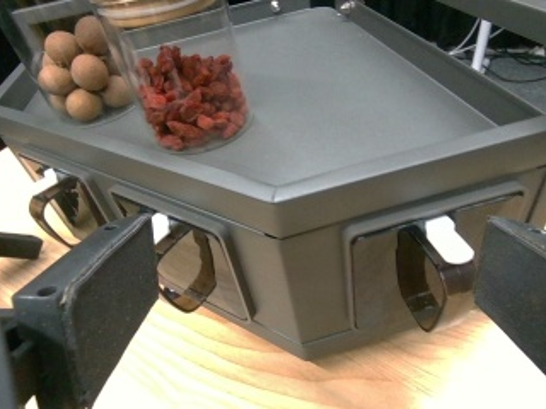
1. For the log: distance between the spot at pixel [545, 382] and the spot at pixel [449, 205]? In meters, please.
0.144 meters
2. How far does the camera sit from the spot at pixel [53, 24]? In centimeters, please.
22.2 centimeters
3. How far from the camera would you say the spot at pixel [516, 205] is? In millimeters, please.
162 millimeters
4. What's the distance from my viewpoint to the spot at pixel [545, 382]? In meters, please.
0.211 meters
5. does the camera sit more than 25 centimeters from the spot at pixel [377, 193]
No
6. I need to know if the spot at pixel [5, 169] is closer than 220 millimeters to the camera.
No
